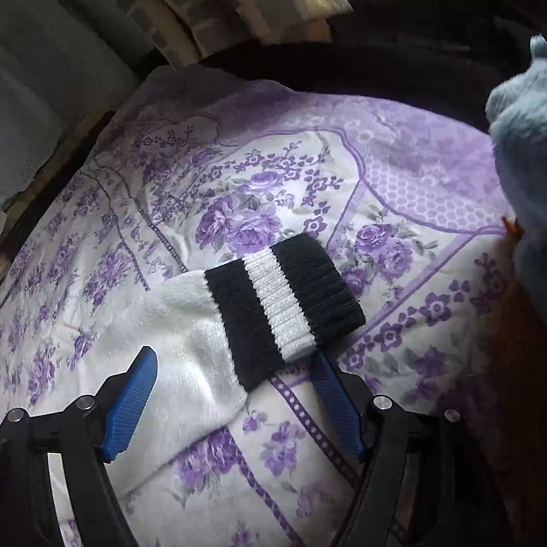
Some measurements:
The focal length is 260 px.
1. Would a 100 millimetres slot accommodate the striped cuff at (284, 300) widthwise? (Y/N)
Y
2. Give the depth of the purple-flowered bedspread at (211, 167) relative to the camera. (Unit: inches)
8.7
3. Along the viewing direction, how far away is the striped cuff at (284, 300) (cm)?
11.3
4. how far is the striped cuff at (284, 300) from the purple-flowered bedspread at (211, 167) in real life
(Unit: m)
0.160
